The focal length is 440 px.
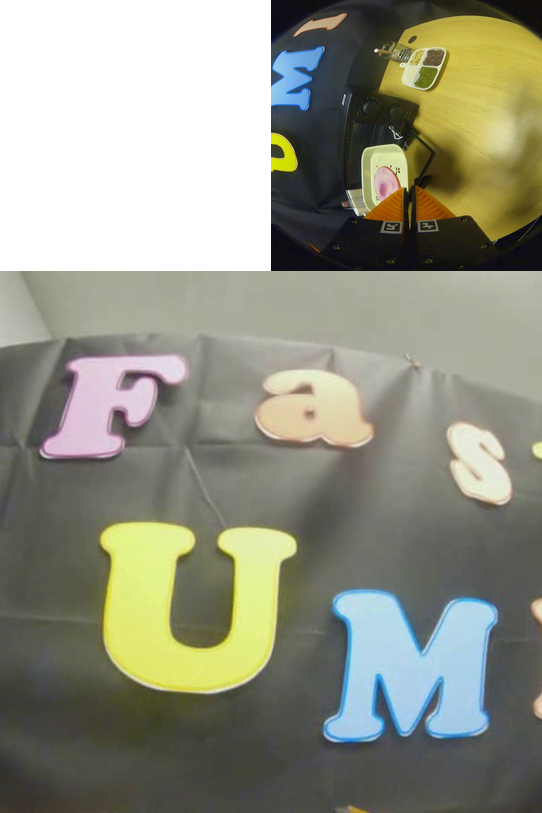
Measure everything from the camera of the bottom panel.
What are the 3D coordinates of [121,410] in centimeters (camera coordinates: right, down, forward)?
(-32.4, -35.3, 89.5)

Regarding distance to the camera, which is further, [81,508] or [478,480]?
[478,480]

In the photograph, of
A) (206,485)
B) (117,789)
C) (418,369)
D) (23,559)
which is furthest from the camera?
(418,369)

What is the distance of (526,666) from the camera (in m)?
0.788

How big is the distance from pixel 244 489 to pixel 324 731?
54.3 centimetres

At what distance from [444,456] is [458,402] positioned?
0.785ft

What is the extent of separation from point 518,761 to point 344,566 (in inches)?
24.82

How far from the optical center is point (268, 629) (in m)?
0.732

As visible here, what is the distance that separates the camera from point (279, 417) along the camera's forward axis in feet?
3.013

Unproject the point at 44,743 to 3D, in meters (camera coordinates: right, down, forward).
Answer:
(-0.401, 0.393, 0.599)

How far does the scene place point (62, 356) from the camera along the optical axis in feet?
3.060

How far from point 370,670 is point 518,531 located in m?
0.544

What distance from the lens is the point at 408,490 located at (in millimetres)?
891

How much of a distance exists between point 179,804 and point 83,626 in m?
0.408

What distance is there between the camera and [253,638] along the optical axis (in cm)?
72.1

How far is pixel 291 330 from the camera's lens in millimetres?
2163

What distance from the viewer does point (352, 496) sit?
2.843ft

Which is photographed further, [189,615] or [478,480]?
[478,480]

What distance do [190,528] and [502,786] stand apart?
0.908 m

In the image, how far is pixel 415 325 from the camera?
1.988 meters

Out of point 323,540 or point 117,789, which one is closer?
point 117,789

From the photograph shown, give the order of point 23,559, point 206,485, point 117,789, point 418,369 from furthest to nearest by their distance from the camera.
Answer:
point 418,369 → point 206,485 → point 23,559 → point 117,789

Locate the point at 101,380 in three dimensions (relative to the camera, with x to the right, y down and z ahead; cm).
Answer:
(-38.3, -46.1, 90.7)
